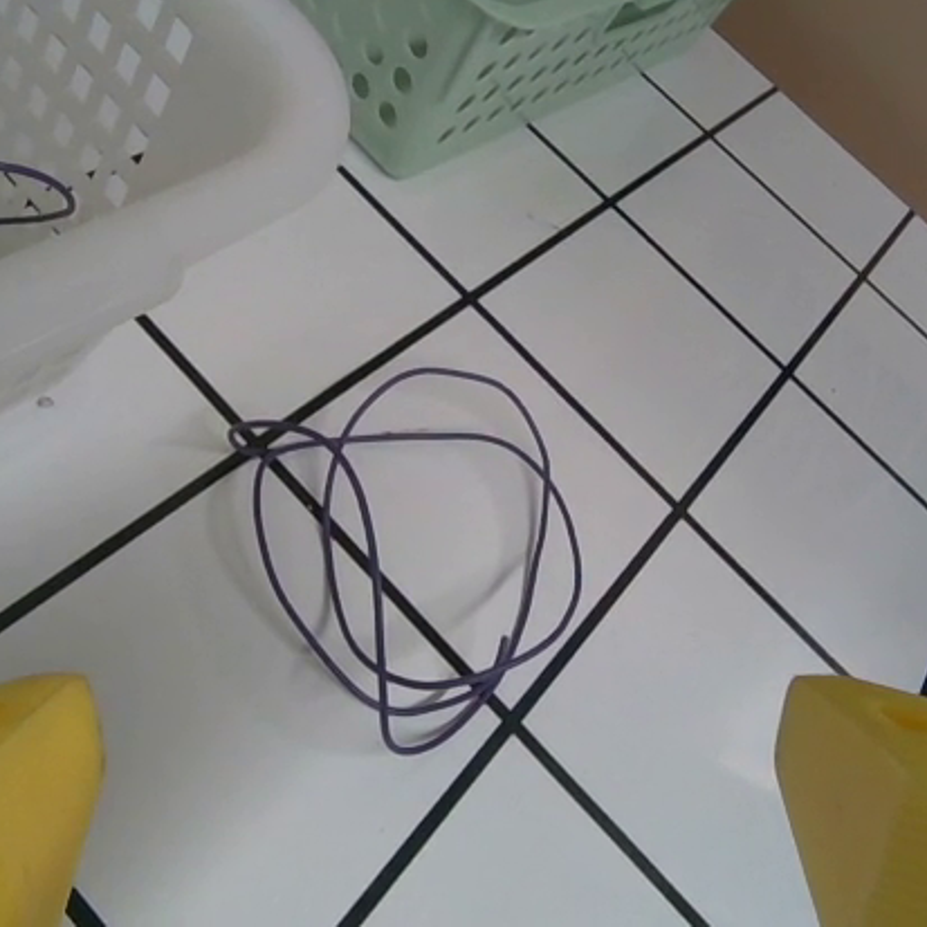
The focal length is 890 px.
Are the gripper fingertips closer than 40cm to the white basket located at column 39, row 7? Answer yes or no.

Yes

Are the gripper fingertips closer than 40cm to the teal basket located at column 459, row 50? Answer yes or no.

Yes

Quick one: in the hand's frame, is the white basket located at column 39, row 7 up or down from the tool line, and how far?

Up 6.1cm

